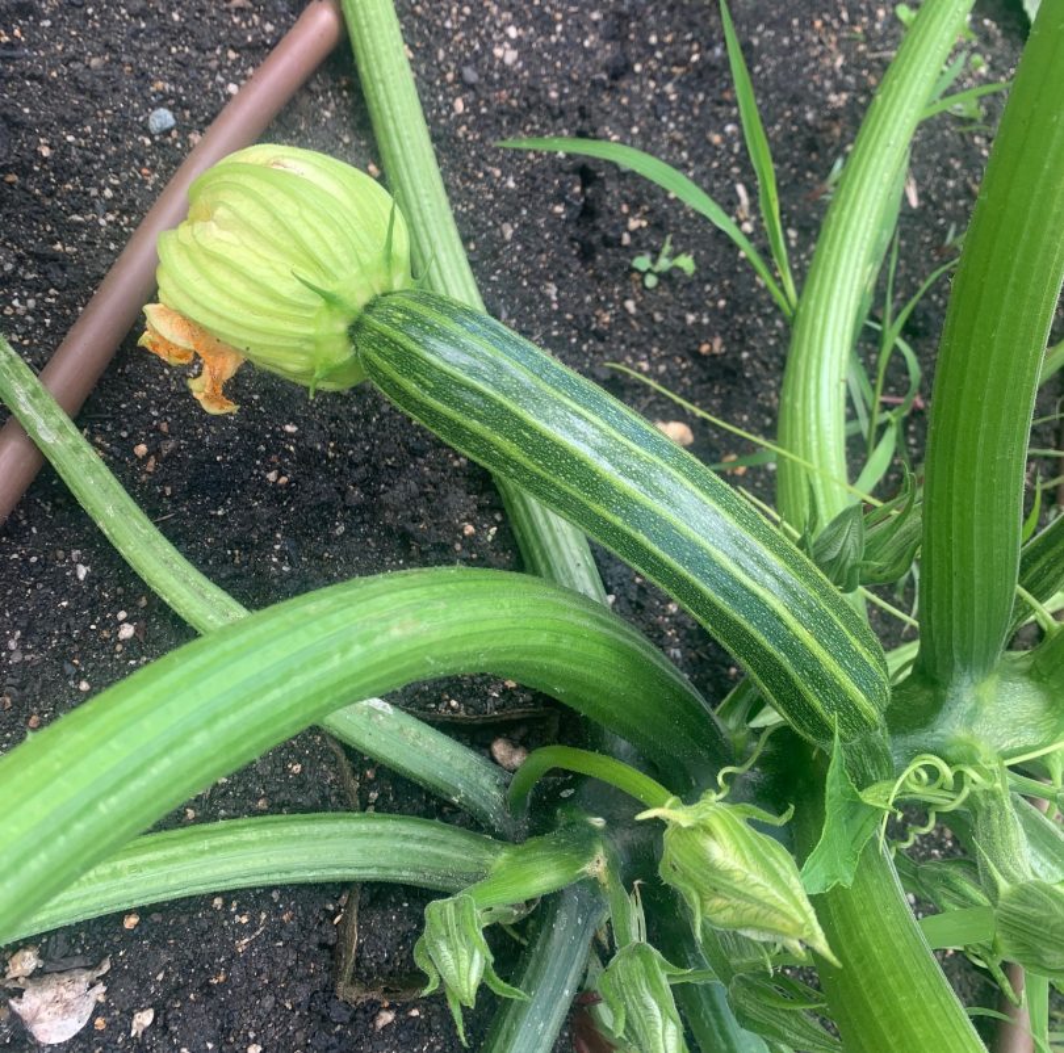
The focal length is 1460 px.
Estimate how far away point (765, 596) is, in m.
0.377
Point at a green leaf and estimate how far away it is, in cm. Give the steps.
Pixel: (666, 184)
Opposite edges: (506, 139), (790, 307)
Apparent size = √((790 - 506)² + (307 - 139)²) = 330 px
True size ≈ 11.6 cm
Depth = focal length × true size / apparent size = 1460 × 11.6 / 330 = 51.3 cm
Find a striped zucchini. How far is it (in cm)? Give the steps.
Pixel: (631, 503)
Opposite edges: (371, 302), (887, 700)
Apparent size = √((887 - 371)² + (700 - 302)²) = 652 px
True size ≈ 17.1 cm
Depth = focal length × true size / apparent size = 1460 × 17.1 / 652 = 38.3 cm
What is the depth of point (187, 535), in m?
0.496
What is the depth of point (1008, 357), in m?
0.351
